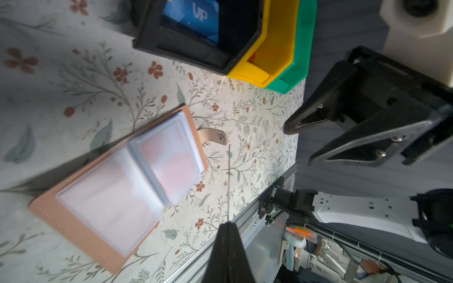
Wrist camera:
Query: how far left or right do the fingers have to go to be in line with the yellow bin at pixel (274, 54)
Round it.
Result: Right by 9 centimeters
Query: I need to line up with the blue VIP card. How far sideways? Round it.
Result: Left by 3 centimeters
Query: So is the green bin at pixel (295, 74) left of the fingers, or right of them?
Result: Right
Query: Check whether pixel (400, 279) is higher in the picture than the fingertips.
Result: No
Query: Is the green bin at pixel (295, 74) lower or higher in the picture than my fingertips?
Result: Higher
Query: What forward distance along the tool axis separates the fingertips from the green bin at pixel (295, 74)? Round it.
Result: 34 centimeters
